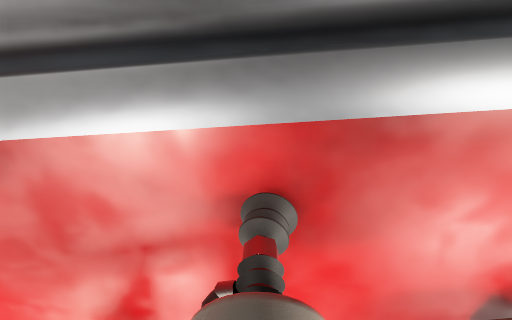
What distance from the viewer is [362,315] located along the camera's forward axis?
157 millimetres

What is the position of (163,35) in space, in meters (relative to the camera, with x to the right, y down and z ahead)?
(-0.027, -0.037, 0.081)

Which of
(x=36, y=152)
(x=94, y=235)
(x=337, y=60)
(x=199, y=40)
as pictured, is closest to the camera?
(x=337, y=60)

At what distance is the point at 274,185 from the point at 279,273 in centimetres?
3.5

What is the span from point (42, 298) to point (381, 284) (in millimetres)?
189

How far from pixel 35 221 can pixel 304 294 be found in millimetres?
137

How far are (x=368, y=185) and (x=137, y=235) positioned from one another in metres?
0.106

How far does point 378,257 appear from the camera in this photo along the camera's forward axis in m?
0.132

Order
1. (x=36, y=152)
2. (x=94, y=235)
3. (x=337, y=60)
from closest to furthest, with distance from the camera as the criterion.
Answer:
(x=337, y=60)
(x=36, y=152)
(x=94, y=235)

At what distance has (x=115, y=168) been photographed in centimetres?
11.1

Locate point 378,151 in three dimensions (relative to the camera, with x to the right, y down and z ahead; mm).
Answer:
(46, -3, 103)

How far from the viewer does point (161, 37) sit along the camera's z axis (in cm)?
8.1

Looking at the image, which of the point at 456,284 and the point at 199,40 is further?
the point at 456,284

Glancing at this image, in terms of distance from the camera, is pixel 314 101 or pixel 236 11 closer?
pixel 314 101

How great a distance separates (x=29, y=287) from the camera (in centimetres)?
15.4

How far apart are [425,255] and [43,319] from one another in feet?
0.728

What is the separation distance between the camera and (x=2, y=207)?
124 mm

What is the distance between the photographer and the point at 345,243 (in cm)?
12.8

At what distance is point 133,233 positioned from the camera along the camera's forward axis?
0.130 m

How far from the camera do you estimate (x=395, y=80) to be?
0.056 meters

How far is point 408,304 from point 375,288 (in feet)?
0.079

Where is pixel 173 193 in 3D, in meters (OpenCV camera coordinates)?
(-0.035, 0.014, 0.117)
